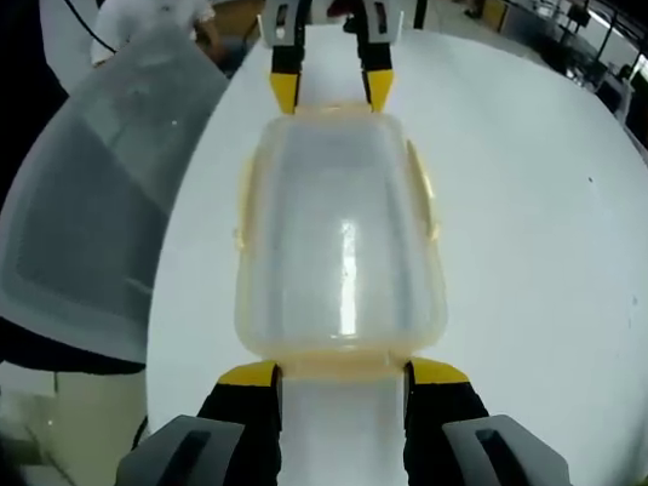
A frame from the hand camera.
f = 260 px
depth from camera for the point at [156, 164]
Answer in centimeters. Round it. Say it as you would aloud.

twenty-five centimetres

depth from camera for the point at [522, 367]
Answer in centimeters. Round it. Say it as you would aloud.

sixteen centimetres

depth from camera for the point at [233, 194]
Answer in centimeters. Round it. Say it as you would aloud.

twenty-four centimetres

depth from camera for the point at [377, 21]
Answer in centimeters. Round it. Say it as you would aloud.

thirteen centimetres

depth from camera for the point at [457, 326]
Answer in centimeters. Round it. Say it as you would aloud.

eighteen centimetres

